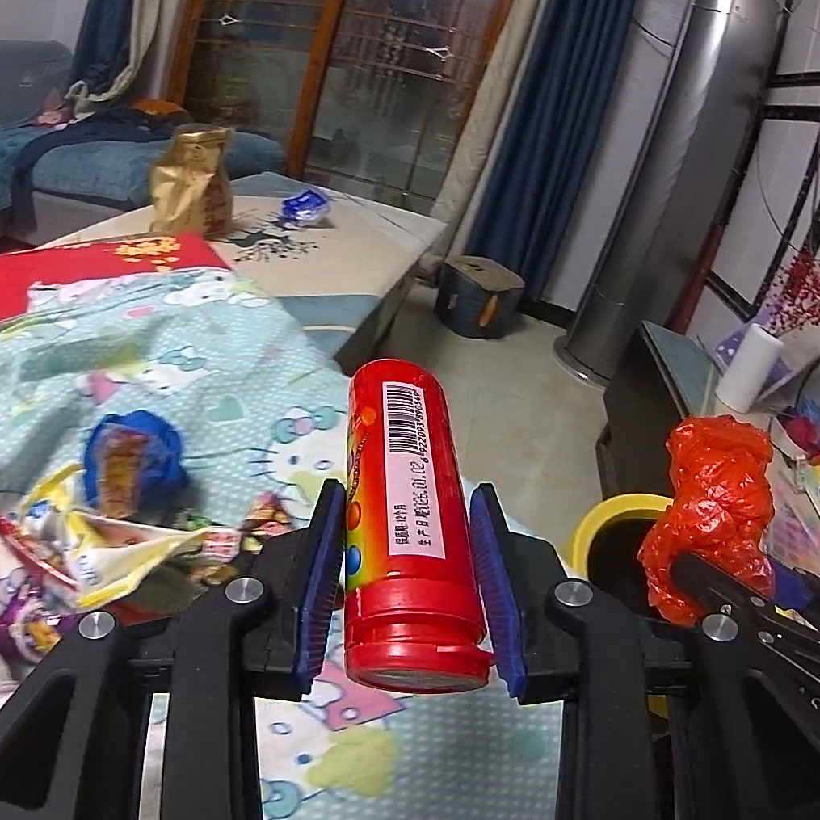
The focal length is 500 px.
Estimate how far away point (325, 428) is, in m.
0.356
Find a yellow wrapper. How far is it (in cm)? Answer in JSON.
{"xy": [186, 181], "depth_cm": 89.6}
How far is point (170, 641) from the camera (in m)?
0.066
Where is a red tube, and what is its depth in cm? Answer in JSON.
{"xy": [414, 622], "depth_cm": 8.7}
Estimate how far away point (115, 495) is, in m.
0.228
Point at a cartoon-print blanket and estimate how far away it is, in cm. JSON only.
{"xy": [383, 793], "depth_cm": 16.0}
